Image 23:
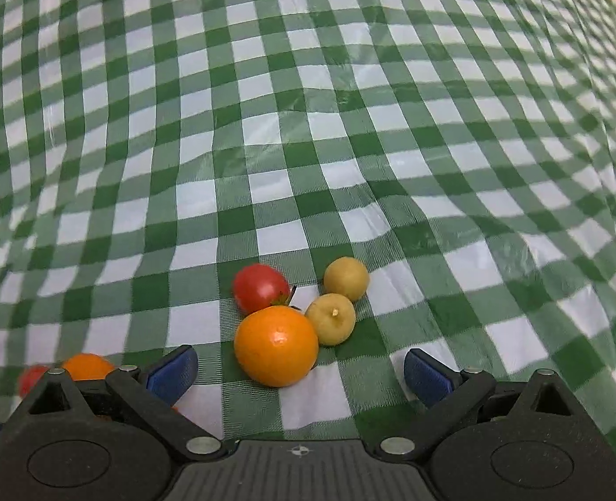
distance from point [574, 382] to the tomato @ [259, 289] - 0.183 meters.
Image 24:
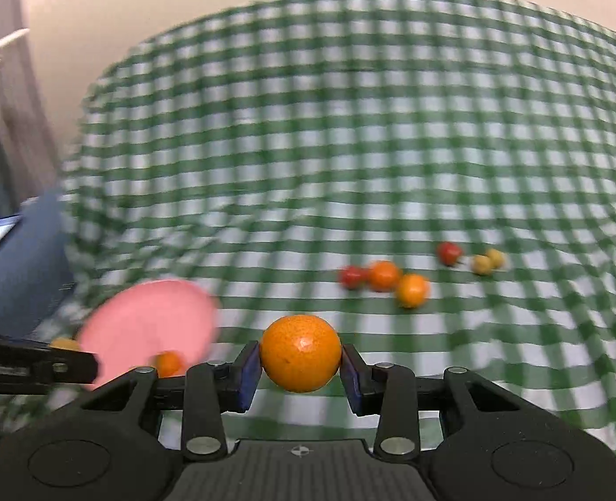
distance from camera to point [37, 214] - 0.434 meters.
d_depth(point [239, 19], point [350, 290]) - 0.155 meters.
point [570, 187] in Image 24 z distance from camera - 0.461 meters.
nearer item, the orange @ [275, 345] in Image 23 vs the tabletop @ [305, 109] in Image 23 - The orange.
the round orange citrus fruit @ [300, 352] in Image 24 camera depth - 0.126 meters.
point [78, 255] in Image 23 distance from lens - 0.229 meters.
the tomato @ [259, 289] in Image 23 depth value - 0.176 meters.
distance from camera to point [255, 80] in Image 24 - 0.605 meters.
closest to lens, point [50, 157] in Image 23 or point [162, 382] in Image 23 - Point [162, 382] in Image 23.
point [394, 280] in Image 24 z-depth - 0.398 meters.
